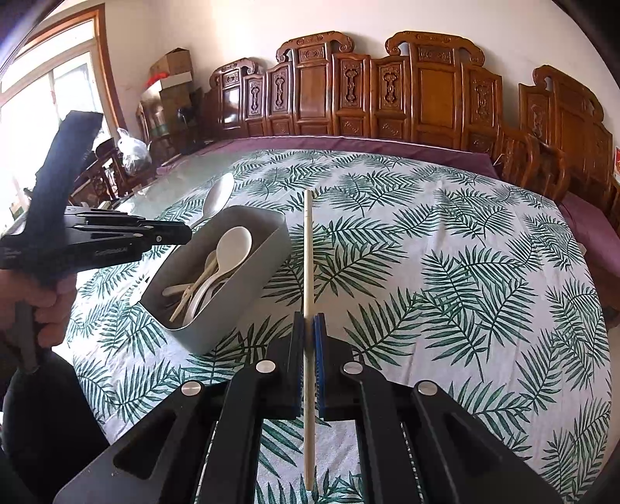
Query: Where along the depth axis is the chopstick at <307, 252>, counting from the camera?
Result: around 0.149 metres
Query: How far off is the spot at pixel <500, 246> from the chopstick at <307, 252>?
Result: around 0.334 metres
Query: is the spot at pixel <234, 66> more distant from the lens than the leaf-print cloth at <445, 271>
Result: yes
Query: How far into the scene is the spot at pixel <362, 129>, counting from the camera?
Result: around 1.135 metres
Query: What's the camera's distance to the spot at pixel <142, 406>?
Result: around 0.184 metres
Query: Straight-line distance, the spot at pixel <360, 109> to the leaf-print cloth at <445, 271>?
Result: around 1.168 metres
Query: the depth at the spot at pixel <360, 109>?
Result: around 1.080 metres
